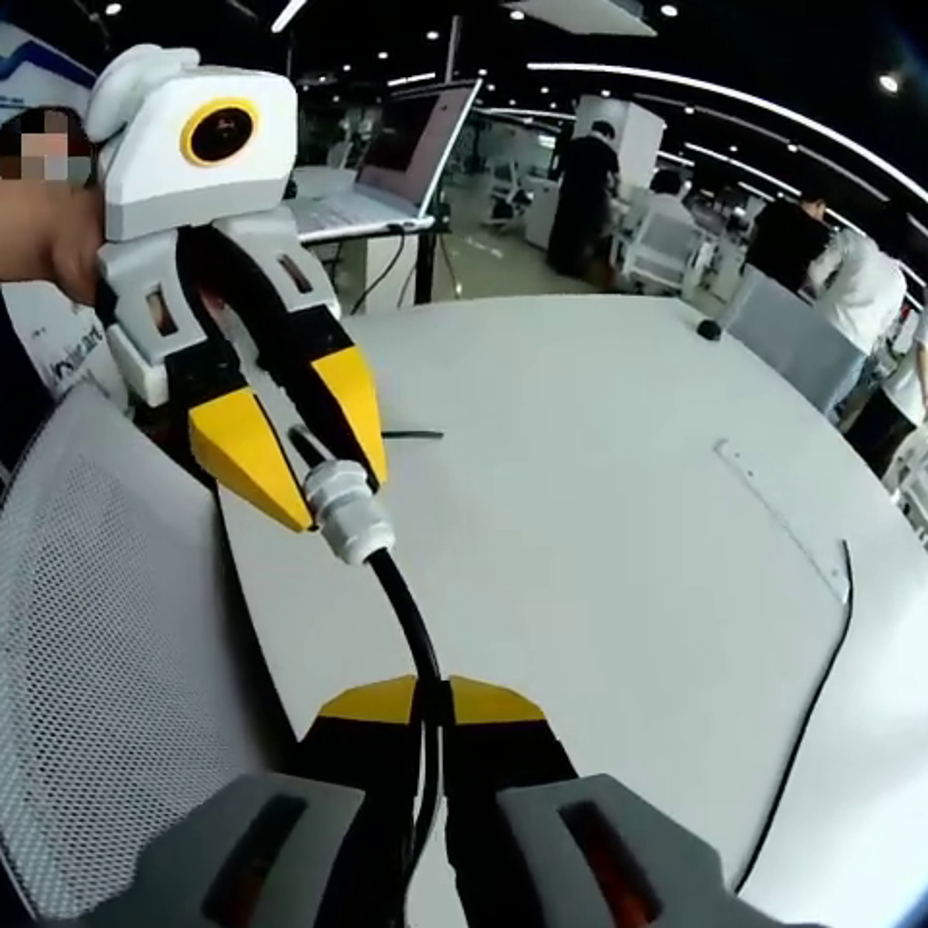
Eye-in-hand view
Measure the width of the gland at (343,511) from the image. Report lengths in inches.
=> 0.7
What is the distance between the camera and the gland at (343,511) in inches?
=> 4.4
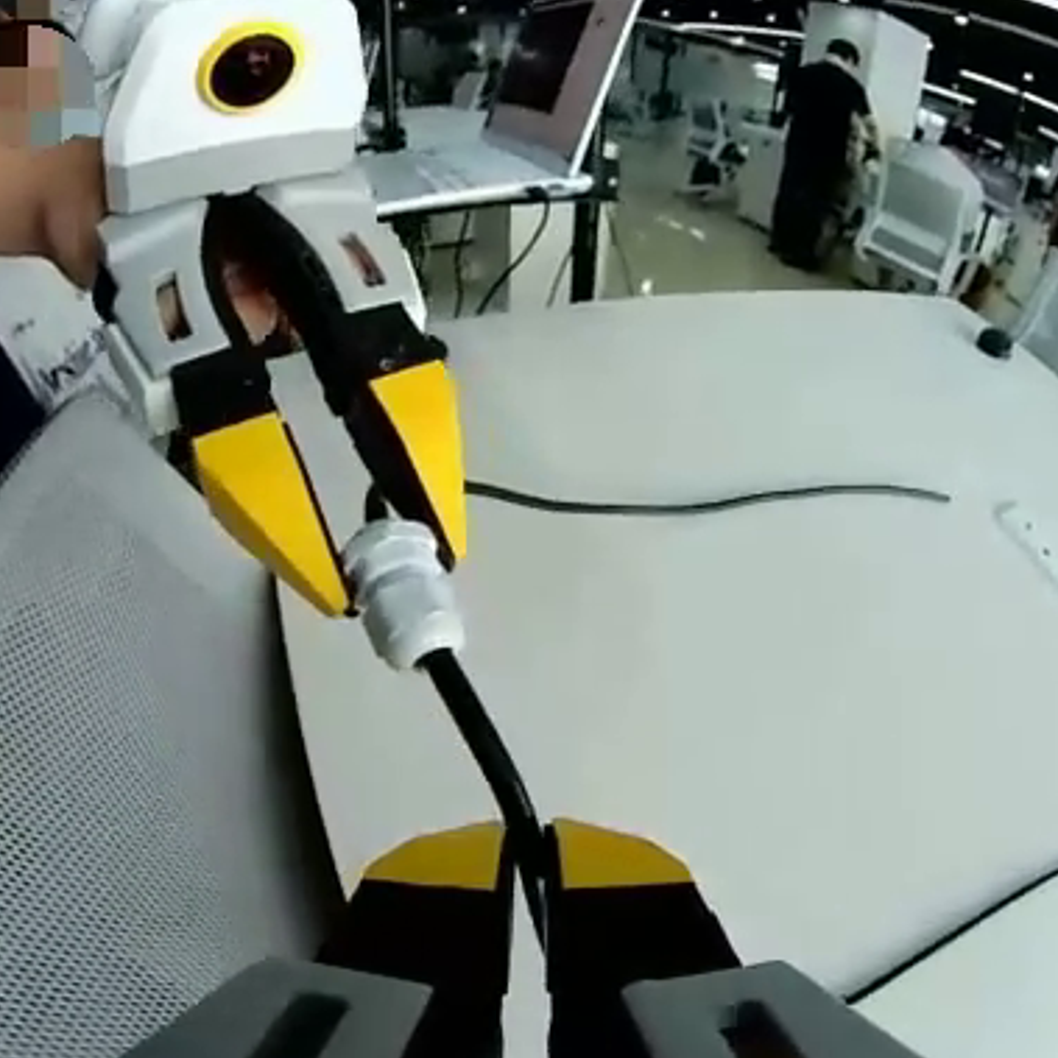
What is the distance between the camera and the gland at (400,601) in inches?
=> 4.8
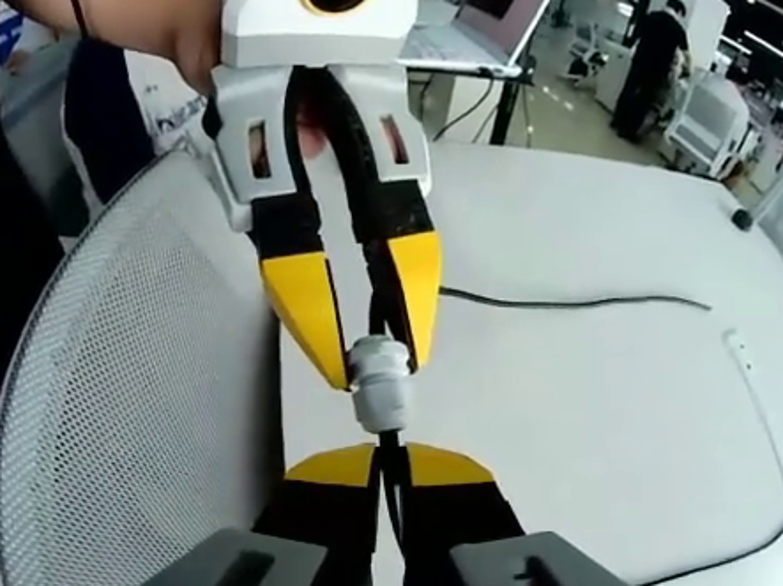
What is the distance between the camera and the gland at (380,378) in inches?
=> 4.4
